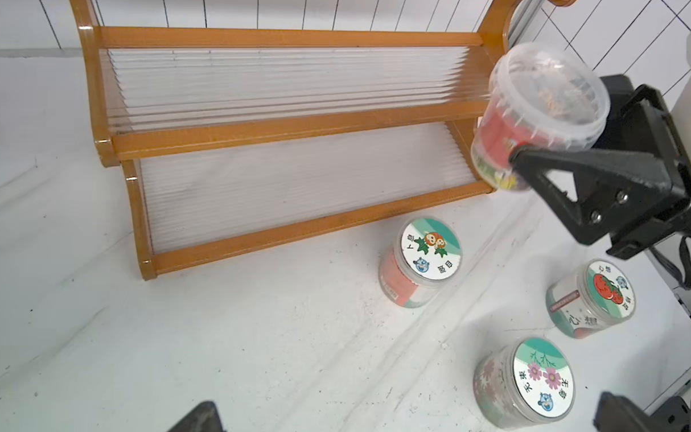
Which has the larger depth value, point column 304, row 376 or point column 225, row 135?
Point column 304, row 376.

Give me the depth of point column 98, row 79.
0.348 metres.

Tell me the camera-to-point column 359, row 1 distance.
0.676 metres.

